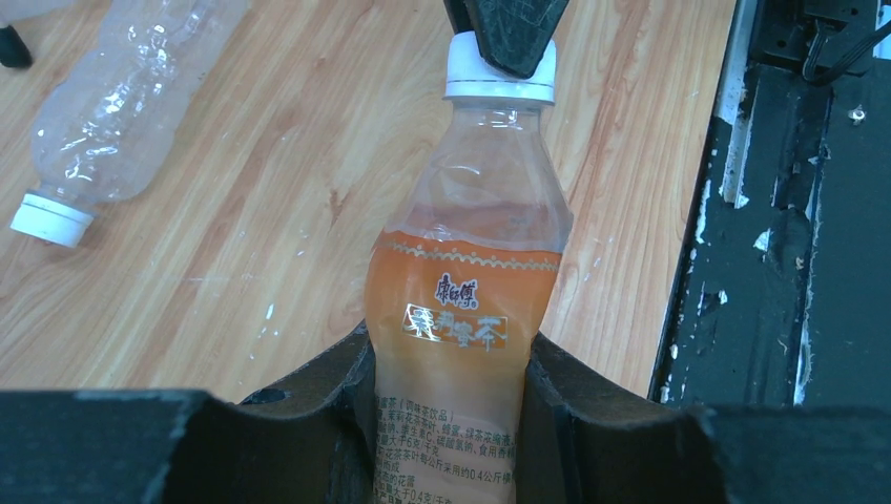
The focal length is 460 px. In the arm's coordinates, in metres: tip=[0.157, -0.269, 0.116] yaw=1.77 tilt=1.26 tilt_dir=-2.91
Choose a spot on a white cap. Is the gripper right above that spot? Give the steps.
White cap: at (47, 219)
Spot straight below the gripper: (449, 309)
Offset right in the image ≈ -0.224 m
Offset up in the image ≈ 0.066 m
Image right, in the arm's axes = (cos(yaw), sin(yaw)) = (cos(1.77), sin(1.77)) = (-0.198, 0.980)
Image up, in the arm's axes = (-sin(yaw), cos(yaw)) = (-0.980, -0.198)
Move = offset right × image right + offset up × image up = -0.224 × (-0.198, 0.980) + 0.066 × (-0.980, -0.198) = (-0.020, -0.233) m
New position = tip + move = (0.157, -0.269) + (-0.020, -0.233) = (0.137, -0.502) m
Length of the move = √((-0.020)² + (-0.233)²) = 0.234 m
Lined up (within 0.02 m)? 0.234 ≥ 0.02, so no
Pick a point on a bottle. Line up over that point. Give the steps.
Bottle: at (112, 110)
Spot straight below the gripper: (449, 309)
Offset right in the image ≈ -0.193 m
Offset up in the image ≈ 0.126 m
Image right, in the arm's axes = (cos(yaw), sin(yaw)) = (cos(1.77), sin(1.77)) = (-0.198, 0.980)
Image up, in the arm's axes = (-sin(yaw), cos(yaw)) = (-0.980, -0.198)
Move = offset right × image right + offset up × image up = -0.193 × (-0.198, 0.980) + 0.126 × (-0.980, -0.198) = (-0.085, -0.214) m
New position = tip + move = (0.157, -0.269) + (-0.085, -0.214) = (0.072, -0.483) m
Length of the move = √((-0.085)² + (-0.214)²) = 0.230 m
Already lined up (within 0.02 m)? 0.230 ≥ 0.02, so no
